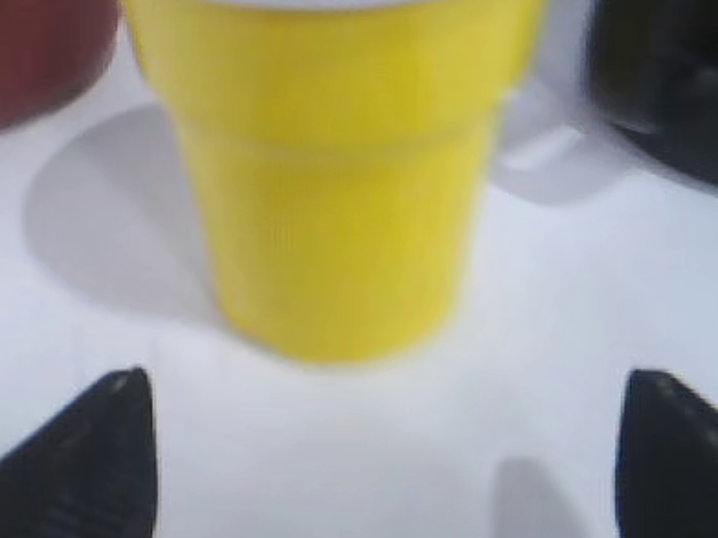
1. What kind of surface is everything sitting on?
It's a plain white surface.
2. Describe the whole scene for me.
A yellow tapered cup stands on a white surface, with its top cut off by the frame. A dark red object is partly visible at the upper left and a black one at the upper right. Two dark gripper fingertips show at the lower corners, and the image is blurry.
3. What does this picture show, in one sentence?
A blurry close-up of a yellow cup on a white surface, seen between two dark gripper fingers, with parts of a red and a black object behind it.
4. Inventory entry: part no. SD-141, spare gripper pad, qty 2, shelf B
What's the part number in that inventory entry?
The part number is SD-141.
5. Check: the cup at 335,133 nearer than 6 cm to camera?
nope
